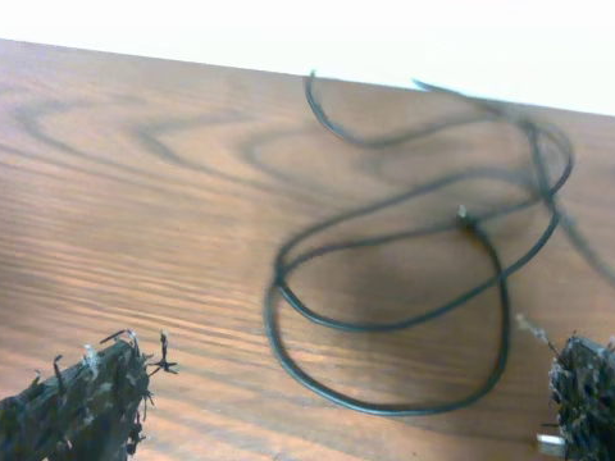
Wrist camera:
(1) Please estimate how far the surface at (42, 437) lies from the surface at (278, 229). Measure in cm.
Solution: 26.0 cm
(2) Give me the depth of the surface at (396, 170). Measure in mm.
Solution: 350 mm
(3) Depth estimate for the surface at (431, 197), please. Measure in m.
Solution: 0.336 m
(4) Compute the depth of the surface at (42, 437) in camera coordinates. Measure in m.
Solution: 0.070 m
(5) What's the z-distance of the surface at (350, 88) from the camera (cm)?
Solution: 39.7 cm
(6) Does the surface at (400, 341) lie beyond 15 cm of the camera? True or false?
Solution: true
